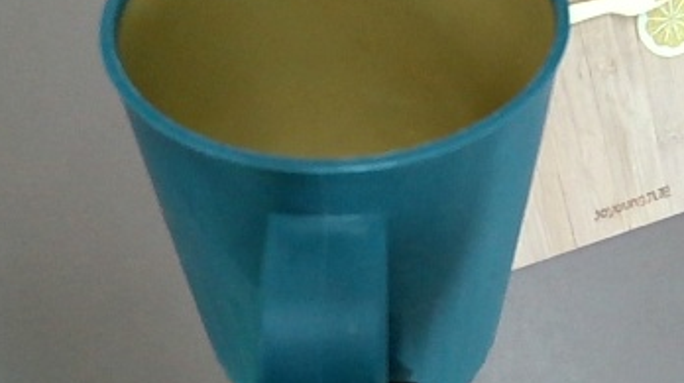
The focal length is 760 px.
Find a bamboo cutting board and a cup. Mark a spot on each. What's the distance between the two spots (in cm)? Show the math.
Bamboo cutting board: at (649, 140), depth ≈ 64.0 cm
Cup: at (331, 59), depth ≈ 17.8 cm
Gap across the image ≈ 23.1 cm
Depth gap = 64.0 − 17.8 = 46.2 cm
Straight-line distance = √(gap across the image² + depth gap²) = √(23.1² + 46.2²) = 51.7 cm
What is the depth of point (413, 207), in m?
0.112
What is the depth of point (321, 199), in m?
0.108
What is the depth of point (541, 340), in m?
0.689
